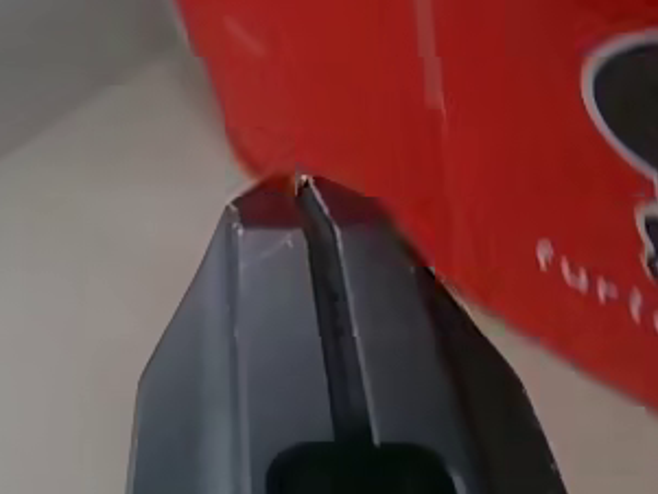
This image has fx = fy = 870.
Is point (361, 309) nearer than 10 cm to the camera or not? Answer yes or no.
yes

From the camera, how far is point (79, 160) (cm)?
about 17.3 cm

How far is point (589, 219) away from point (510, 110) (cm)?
about 1.7 cm

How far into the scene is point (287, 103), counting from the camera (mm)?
about 146 mm

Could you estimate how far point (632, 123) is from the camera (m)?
about 0.102 m

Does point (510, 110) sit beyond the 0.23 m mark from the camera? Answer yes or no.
no

